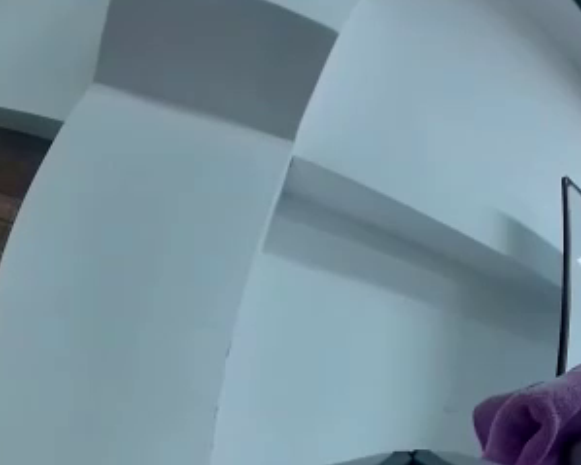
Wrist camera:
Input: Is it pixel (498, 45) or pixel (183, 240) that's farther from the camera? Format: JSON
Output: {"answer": "pixel (498, 45)"}
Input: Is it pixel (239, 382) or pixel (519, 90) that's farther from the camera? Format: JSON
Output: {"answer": "pixel (519, 90)"}
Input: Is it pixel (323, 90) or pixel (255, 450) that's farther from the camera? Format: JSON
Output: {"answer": "pixel (323, 90)"}
